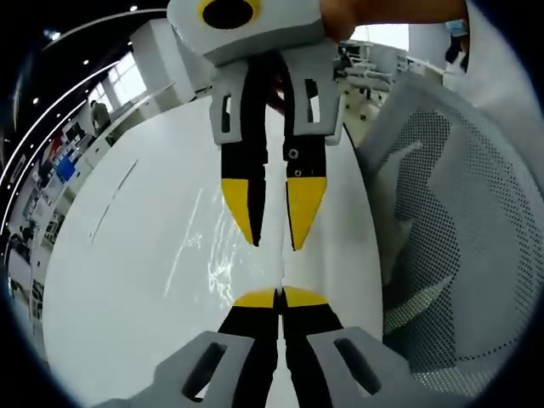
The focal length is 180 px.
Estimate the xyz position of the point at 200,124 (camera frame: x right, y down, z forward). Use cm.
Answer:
(-22.8, -23.8, 46.3)

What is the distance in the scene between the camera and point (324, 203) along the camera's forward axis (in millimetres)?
223

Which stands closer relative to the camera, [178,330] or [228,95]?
[228,95]

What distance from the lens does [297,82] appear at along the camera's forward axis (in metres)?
0.087

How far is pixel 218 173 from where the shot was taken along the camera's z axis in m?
0.297

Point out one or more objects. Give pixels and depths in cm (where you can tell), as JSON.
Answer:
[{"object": "resealable bag", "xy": [212, 264], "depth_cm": 19.5}, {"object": "white table", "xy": [128, 280]}]

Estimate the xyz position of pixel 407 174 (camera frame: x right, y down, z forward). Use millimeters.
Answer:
(154, -35, 169)

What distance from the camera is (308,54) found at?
7.8 centimetres

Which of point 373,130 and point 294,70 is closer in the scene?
point 294,70

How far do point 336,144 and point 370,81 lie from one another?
232.4 cm

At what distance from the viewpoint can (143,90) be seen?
286.3 cm

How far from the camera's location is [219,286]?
7.03 inches

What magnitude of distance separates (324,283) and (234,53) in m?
0.207

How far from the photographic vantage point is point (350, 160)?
10.41 inches

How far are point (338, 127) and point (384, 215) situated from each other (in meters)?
0.160

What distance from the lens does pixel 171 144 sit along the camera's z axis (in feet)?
1.403

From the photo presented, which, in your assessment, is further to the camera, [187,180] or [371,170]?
[187,180]

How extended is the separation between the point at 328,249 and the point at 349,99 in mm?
2754
